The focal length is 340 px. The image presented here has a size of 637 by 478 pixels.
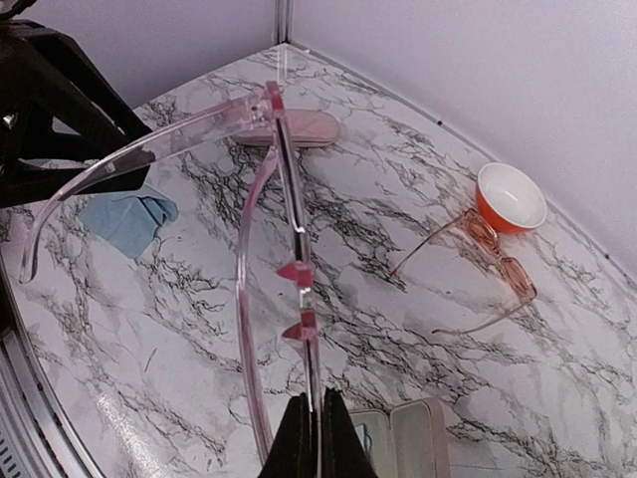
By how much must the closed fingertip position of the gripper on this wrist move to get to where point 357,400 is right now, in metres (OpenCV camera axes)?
(0.046, 0.112, 0.221)

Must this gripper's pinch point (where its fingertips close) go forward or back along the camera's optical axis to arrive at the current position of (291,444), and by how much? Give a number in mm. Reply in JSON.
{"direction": "back", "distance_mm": 26}

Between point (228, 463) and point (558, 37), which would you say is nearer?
point (228, 463)

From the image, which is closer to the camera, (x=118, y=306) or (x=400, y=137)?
(x=118, y=306)

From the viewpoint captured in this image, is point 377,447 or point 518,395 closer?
point 377,447

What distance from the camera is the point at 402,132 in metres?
0.551

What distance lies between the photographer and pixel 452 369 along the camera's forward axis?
0.336 meters

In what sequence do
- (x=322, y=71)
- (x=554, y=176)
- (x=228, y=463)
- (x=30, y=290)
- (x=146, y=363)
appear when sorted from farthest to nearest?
(x=322, y=71) → (x=554, y=176) → (x=30, y=290) → (x=146, y=363) → (x=228, y=463)

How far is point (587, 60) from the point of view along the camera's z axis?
0.342 m

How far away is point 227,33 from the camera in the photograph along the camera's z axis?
0.652 m

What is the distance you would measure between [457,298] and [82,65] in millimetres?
419

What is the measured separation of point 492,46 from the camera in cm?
44.8

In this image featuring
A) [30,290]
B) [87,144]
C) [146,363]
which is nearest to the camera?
[87,144]

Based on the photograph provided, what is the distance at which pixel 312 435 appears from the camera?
0.074 m

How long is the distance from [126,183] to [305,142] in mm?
387

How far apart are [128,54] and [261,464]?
0.672 meters

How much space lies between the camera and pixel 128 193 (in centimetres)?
43.5

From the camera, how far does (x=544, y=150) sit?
1.575 feet

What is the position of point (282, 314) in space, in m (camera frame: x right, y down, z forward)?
(-0.030, 0.083, 0.362)

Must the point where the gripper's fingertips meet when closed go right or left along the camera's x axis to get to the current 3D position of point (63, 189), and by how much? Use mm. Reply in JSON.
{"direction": "left", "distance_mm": 99}

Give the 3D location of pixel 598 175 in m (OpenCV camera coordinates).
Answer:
(0.475, -0.100, 0.421)

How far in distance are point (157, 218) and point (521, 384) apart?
496 millimetres

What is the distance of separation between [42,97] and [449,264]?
16.95 inches

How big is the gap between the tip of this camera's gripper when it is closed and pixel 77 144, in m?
0.165

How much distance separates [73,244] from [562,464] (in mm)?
679

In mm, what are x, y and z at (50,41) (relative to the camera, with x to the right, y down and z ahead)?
(-122, -91, 110)

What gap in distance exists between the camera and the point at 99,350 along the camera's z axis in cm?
31.6
